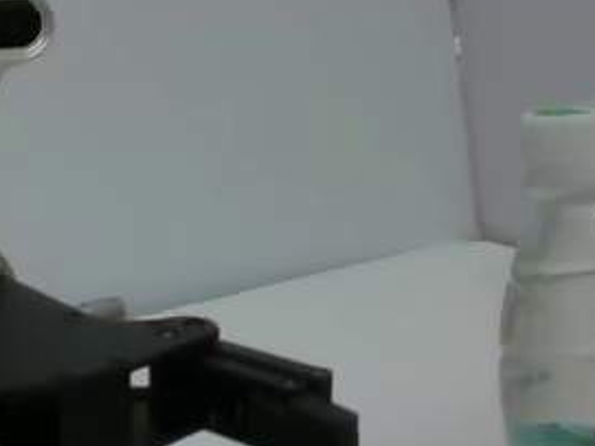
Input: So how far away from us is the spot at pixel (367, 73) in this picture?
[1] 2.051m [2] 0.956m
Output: [2] 0.956m
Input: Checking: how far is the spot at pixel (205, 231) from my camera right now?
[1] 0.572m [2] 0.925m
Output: [2] 0.925m
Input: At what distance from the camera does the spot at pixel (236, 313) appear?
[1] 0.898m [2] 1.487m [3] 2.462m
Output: [1] 0.898m
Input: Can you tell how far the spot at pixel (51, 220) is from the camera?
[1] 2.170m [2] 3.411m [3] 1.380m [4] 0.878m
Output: [4] 0.878m
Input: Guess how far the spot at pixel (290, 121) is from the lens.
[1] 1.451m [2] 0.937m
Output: [2] 0.937m
